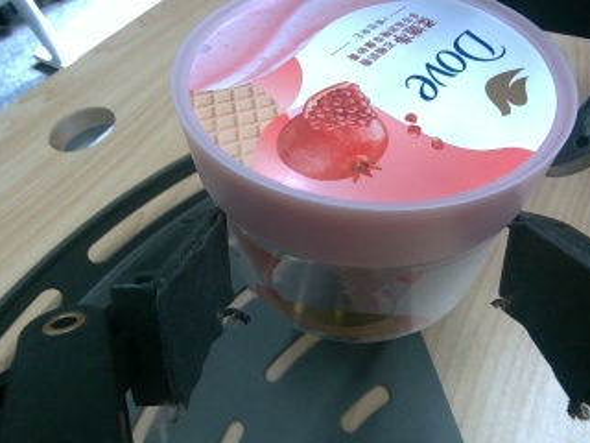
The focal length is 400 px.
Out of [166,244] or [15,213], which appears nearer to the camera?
[166,244]

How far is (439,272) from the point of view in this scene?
0.313 ft

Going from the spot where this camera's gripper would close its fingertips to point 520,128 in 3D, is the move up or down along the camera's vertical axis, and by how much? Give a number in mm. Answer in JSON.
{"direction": "up", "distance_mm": 26}

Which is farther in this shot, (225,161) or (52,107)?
(52,107)

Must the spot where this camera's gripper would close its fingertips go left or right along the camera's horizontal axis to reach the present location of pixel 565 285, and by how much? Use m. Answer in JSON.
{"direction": "right", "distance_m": 0.033}

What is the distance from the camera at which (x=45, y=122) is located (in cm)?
33.2

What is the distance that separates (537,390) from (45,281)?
0.231m

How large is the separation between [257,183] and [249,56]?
3.6cm

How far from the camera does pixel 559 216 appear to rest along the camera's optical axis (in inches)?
8.31

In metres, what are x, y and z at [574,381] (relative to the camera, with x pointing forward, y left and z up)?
(0.072, -0.054, -0.031)

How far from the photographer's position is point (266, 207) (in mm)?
73

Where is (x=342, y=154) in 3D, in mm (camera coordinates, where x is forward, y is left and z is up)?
(74, -9, 12)

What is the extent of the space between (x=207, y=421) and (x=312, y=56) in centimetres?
16.0

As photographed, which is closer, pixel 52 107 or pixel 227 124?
pixel 227 124

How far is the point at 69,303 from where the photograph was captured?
216 millimetres

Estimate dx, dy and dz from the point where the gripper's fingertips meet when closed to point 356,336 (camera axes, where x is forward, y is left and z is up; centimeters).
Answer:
(0.8, 0.1, -2.7)

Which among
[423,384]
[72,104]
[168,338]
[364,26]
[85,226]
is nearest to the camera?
[168,338]

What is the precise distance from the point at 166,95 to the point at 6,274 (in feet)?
0.556

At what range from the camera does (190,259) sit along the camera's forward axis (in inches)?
3.00

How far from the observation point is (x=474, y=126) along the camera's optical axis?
7.5 centimetres

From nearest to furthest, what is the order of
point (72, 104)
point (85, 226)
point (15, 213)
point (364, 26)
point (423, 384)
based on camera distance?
point (364, 26), point (423, 384), point (85, 226), point (15, 213), point (72, 104)

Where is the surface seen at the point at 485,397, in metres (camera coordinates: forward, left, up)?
(0.166, -0.083, -0.077)

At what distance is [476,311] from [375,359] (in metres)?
0.056

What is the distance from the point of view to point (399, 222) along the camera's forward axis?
0.216 feet

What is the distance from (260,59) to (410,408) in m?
0.152

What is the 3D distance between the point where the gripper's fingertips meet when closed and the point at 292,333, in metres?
0.099

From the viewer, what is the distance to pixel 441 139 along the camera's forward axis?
7.4 centimetres
